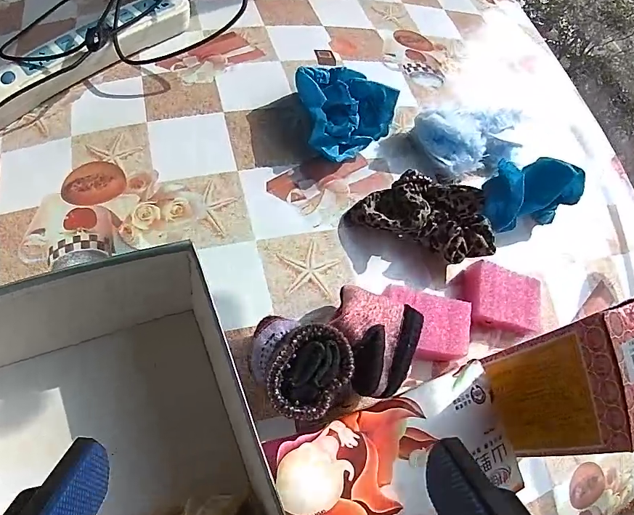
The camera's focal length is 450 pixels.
Which would the camera see as farther away: pixel (34, 423) or pixel (142, 222)? Answer: Pixel (142, 222).
Which would the camera see as farther away: the white box at pixel (46, 366) or pixel (39, 147)? Answer: Pixel (39, 147).
Which would the camera see as farther away: pixel (218, 334) or pixel (521, 9)? Answer: Pixel (521, 9).
Which would the camera see as farther away: pixel (533, 104) or pixel (260, 75)? Answer: Pixel (533, 104).
Quick check: how far is the white box at pixel (46, 366) from pixel (533, 104), in centimeters? A rough figure will do. Say it as you would aloud. Answer: Fifty-nine centimetres.
